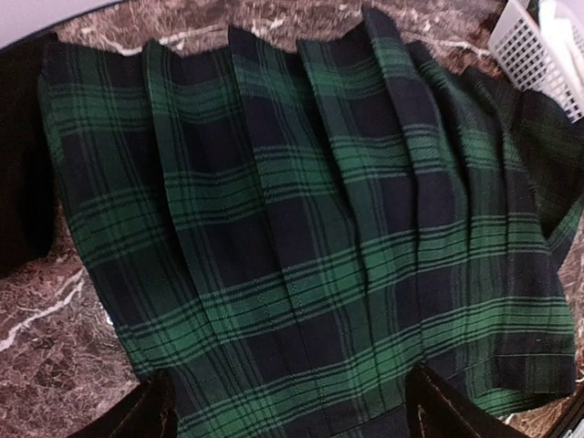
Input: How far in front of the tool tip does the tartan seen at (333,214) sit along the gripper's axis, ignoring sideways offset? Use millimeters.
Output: 136
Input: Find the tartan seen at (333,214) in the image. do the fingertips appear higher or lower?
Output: lower
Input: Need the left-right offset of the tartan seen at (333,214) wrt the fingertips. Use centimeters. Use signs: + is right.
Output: 3
